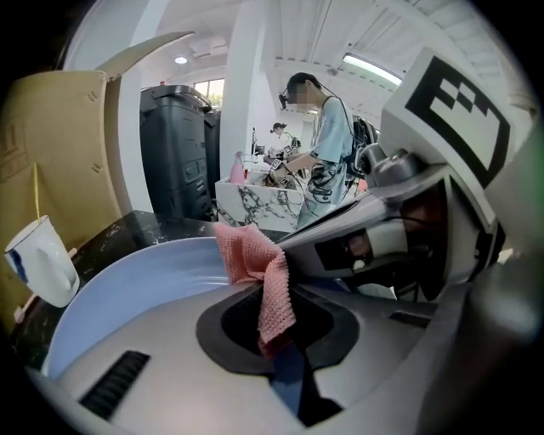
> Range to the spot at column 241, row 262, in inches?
4.1 inches
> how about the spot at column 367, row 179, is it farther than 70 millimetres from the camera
yes
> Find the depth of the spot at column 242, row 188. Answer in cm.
61.0 centimetres
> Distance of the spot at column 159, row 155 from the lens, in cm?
48.8 centimetres
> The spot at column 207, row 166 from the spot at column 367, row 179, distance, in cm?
124.2 centimetres
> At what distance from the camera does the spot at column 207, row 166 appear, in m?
1.043 metres
